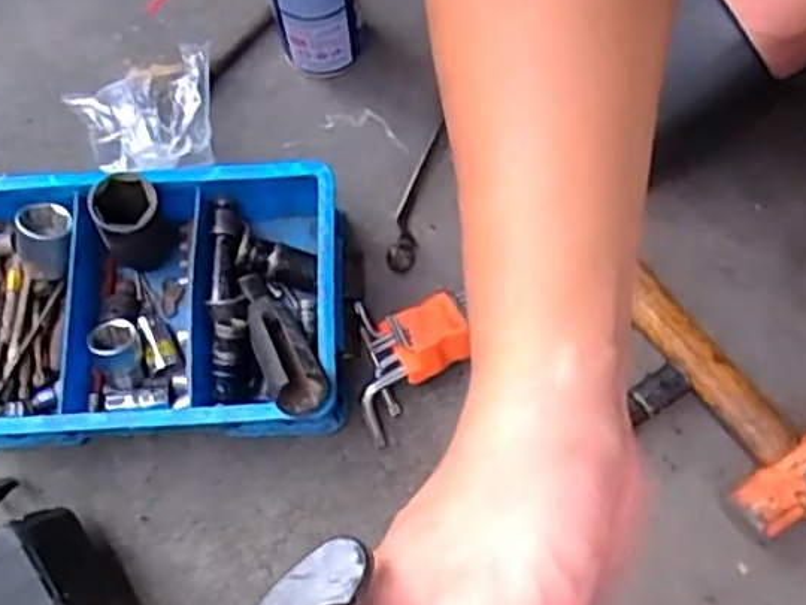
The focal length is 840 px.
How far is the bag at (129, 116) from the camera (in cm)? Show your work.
Edges: (63, 100), (210, 100)
True size ≈ 10.9 cm
Size in the image = 210 - 63 = 147 px
Distance from the camera = focal length * true size / size in the image = 840 * 10.9 / 147 = 62.3 cm
